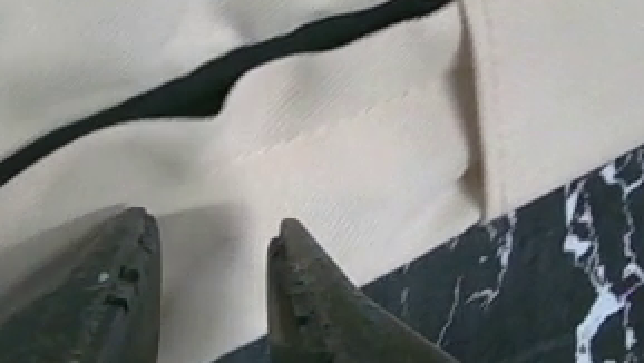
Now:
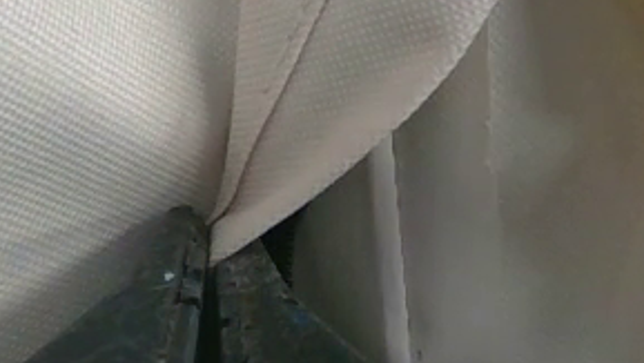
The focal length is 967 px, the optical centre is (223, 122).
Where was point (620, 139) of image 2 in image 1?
out of view
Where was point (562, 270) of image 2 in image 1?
out of view
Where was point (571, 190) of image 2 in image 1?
out of view
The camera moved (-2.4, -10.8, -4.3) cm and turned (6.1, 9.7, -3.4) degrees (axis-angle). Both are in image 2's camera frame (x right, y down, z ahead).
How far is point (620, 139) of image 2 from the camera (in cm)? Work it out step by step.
Match in image 1: out of view, so can't triangulate
Depth by eye ≈ 14.0 cm
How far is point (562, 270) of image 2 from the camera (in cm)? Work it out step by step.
Match in image 1: out of view, so can't triangulate
Depth by eye ≈ 14.3 cm
